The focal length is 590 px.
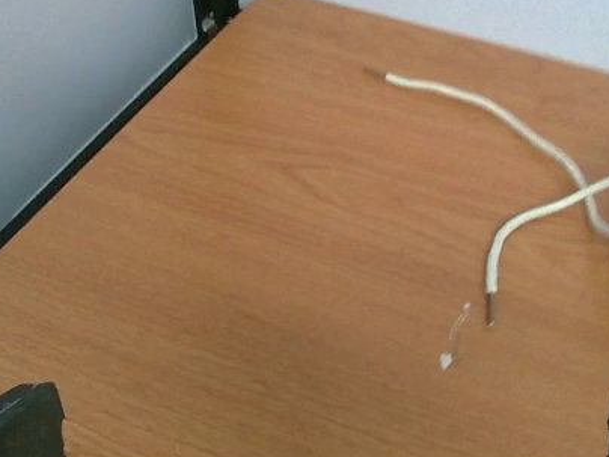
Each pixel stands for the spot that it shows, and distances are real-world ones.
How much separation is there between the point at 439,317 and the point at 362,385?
0.053 metres

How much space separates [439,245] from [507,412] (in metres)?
0.095

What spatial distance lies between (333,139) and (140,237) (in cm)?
13.3

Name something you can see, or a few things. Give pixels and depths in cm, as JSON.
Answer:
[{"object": "small white scuff", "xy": [448, 359], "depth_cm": 26.8}]

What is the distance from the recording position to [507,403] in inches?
10.05

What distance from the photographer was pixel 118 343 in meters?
0.269

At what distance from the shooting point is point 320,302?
28.7 cm

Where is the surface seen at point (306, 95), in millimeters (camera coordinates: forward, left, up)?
(398, -2, 90)

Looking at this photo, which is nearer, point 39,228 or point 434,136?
point 39,228

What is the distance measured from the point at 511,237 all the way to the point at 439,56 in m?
0.181

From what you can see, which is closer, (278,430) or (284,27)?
(278,430)

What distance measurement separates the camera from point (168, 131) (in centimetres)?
36.7

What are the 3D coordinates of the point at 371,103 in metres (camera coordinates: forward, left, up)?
(0.396, -0.046, 0.085)

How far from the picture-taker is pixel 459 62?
1.429ft

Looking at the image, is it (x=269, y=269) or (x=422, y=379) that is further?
(x=269, y=269)

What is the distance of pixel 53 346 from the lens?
267 millimetres

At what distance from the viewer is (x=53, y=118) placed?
393 millimetres

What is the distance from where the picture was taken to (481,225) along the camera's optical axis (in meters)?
0.325
